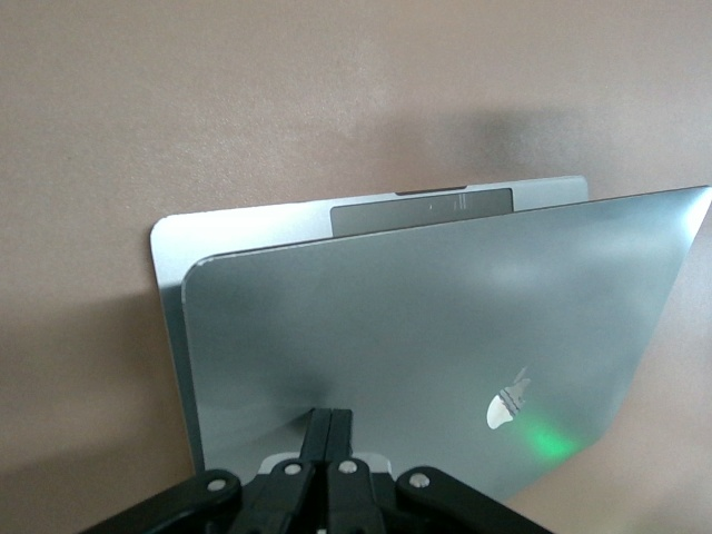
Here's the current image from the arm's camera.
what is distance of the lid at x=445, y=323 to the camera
~190 millimeters
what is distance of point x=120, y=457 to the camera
~181 millimeters
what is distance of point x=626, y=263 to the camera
~245 millimeters
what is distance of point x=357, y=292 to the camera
~163 millimeters
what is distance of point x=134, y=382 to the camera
~183 millimeters
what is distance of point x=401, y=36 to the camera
~243 millimeters
